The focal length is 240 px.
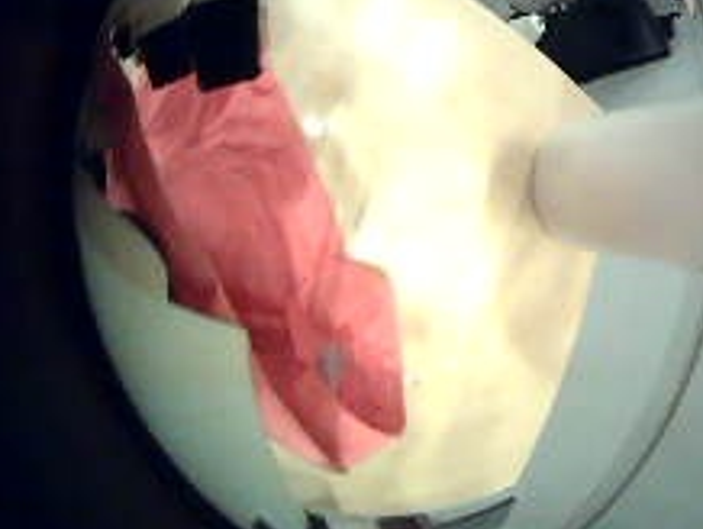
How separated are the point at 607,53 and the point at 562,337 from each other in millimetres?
1141

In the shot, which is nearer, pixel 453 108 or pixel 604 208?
pixel 604 208

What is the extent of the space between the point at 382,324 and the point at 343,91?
18.6 cm

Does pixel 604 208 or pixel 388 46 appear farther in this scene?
pixel 388 46

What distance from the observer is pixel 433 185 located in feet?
0.670

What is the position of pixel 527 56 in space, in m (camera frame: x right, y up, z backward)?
(0.169, 0.236, -0.156)

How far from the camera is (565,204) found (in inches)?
6.34

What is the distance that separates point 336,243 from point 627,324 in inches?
33.72

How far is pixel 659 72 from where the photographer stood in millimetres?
155

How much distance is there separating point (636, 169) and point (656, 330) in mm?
723

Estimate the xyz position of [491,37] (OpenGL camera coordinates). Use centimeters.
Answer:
(11.4, 23.8, -15.3)

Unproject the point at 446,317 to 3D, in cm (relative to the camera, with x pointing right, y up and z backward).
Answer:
(8.9, -5.7, -24.4)

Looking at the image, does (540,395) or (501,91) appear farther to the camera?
(540,395)

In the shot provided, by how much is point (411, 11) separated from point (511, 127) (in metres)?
0.162

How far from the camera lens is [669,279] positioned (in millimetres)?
288

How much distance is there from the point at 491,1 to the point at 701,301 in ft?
4.557

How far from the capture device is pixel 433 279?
0.231 meters

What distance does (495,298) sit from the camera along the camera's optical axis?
9.56 inches

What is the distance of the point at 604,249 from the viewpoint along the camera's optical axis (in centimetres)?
14.7

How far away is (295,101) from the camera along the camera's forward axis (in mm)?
184

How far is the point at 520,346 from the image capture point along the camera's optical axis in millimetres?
268
